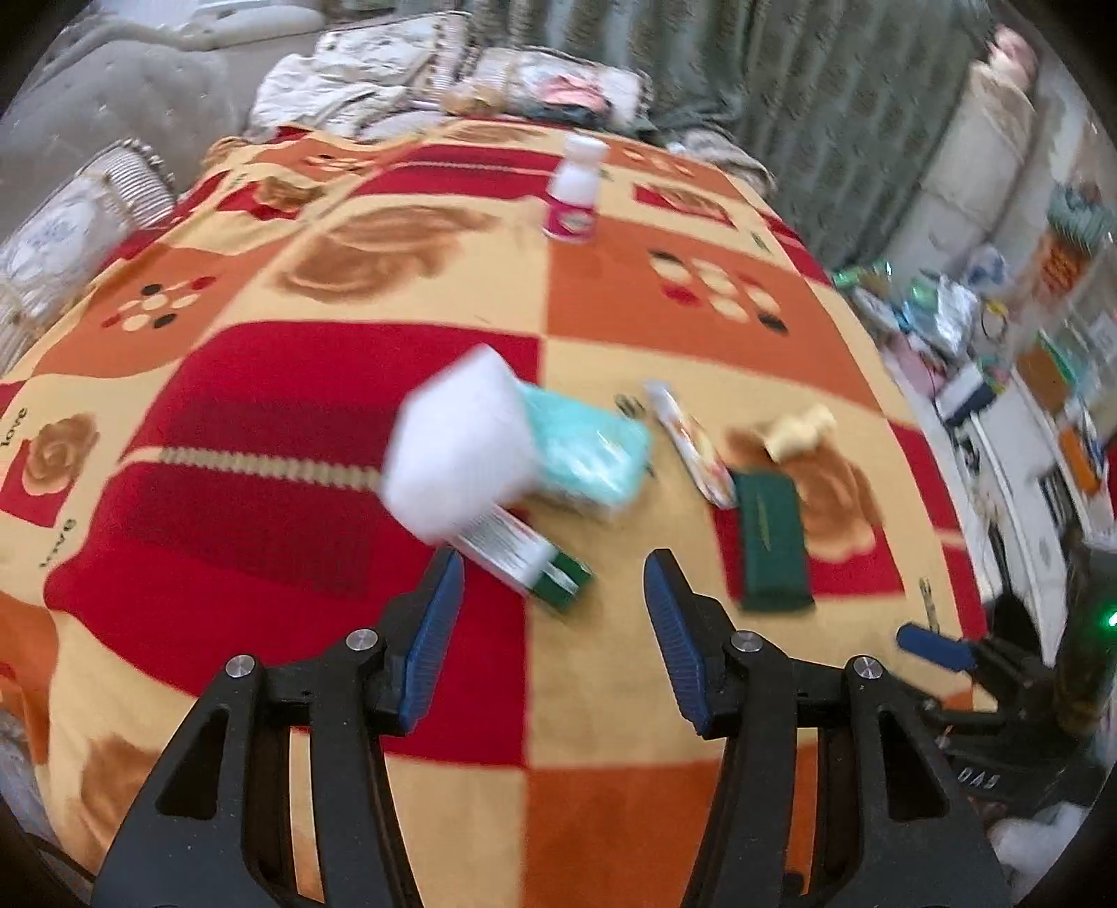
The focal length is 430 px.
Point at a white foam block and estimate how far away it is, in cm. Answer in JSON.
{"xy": [454, 448], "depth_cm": 14.7}
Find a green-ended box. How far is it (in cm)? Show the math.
Location: (524, 552)
Edges: (505, 583), (539, 534)
Span in pixels = √((539 − 505)² + (583 − 534)²) = 60 px
Real span ≈ 2.5 cm
Depth = focal length × real span ÷ span in pixels = 430 × 2.5 ÷ 60 = 17.9 cm
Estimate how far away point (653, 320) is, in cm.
32.3
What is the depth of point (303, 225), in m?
0.45
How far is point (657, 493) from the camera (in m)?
0.23
